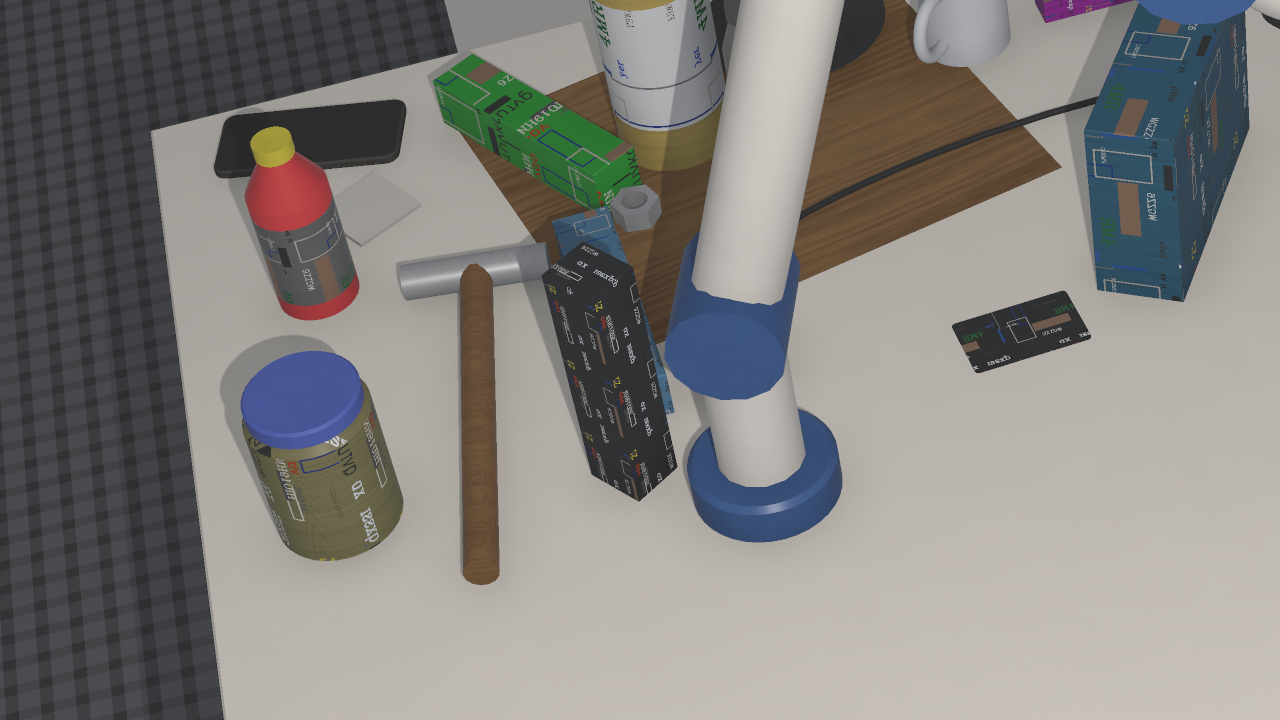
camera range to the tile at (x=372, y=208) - 2.38m
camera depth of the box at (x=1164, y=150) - 2.07m
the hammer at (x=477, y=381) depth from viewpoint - 2.19m
